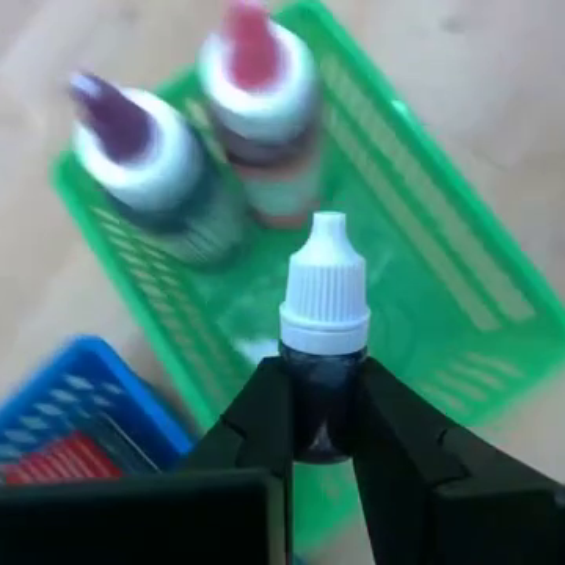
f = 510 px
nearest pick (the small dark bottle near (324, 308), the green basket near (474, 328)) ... The small dark bottle.
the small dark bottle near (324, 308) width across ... 1.5 centimetres.
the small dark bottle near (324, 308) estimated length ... 4.6 centimetres.
